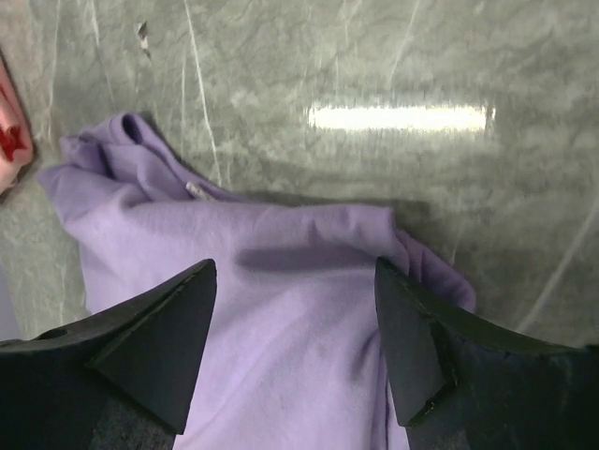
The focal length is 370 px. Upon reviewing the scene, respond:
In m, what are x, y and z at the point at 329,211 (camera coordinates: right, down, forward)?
(0.009, -0.005, 0.150)

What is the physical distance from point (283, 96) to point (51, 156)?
0.297 metres

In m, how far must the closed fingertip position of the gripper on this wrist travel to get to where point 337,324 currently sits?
0.036

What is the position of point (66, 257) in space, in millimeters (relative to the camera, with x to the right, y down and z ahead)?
(-260, 37, 395)

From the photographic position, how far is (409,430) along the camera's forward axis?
97 millimetres

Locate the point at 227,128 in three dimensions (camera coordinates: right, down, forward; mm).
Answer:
(-42, -50, 196)

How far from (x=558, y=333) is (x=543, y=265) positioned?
0.96 inches

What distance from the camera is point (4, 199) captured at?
0.486 meters

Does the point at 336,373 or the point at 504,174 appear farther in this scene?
the point at 336,373

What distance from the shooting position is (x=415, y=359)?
0.091 m

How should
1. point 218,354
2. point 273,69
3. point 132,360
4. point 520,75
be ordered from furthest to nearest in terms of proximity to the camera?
point 218,354 > point 273,69 > point 520,75 > point 132,360

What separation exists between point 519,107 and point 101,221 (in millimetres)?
209

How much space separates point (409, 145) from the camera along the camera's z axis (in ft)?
0.456

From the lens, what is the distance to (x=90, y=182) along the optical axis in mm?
239

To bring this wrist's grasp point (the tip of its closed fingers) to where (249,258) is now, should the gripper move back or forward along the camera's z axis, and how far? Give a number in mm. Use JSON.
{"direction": "forward", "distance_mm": 20}

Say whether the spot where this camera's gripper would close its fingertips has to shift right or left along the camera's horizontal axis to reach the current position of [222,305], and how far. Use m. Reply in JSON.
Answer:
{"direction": "left", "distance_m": 0.039}

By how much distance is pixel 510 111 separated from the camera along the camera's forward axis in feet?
0.382

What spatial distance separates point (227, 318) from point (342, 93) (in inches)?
5.00

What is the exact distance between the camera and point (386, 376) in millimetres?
159

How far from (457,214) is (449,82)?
4.6 cm

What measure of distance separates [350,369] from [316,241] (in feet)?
0.191

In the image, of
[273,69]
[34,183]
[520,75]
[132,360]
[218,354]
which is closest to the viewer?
[132,360]

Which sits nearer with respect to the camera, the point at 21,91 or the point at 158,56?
the point at 158,56

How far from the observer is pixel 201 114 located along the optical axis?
20.6 cm

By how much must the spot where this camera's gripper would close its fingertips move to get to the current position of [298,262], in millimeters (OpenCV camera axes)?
(1, -1, 14)

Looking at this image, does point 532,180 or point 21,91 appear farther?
point 21,91

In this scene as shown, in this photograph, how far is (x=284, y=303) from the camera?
6.94 inches
